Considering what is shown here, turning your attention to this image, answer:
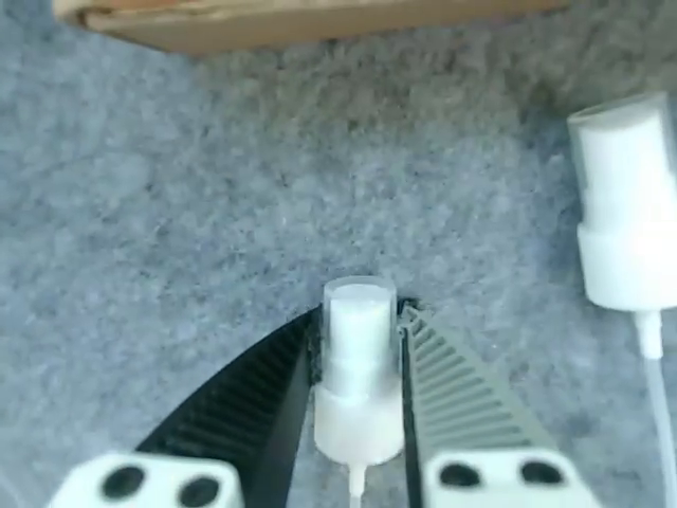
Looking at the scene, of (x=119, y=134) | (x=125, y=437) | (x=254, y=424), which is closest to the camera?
(x=254, y=424)

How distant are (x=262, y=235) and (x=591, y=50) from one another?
8.3 centimetres

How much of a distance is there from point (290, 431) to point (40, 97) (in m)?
0.10

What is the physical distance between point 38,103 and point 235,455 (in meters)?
0.09

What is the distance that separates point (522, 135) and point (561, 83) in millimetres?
13

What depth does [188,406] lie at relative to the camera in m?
0.09

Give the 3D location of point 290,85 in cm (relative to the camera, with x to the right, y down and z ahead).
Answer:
(-1.1, -3.8, 10.7)

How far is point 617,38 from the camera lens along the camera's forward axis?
9.9 cm

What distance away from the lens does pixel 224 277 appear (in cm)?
12.2

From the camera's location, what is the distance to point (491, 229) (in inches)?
4.46

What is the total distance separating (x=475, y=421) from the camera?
0.289ft

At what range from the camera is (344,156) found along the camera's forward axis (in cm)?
11.1

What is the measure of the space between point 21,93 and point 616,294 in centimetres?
14.0

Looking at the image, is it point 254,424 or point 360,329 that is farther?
point 360,329

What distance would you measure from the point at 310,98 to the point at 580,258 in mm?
73

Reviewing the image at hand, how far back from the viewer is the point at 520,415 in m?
0.09

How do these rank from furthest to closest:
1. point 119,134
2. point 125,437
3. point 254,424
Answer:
point 125,437, point 119,134, point 254,424

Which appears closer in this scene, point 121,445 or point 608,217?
point 608,217

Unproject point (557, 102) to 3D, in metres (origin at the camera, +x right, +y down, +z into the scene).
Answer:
(0.048, -0.033, 0.104)

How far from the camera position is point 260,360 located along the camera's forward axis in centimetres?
11.1

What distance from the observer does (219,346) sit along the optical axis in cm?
12.8

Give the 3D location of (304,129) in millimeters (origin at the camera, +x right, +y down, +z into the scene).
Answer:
(-8, -29, 109)

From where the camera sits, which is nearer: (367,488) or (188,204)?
(188,204)
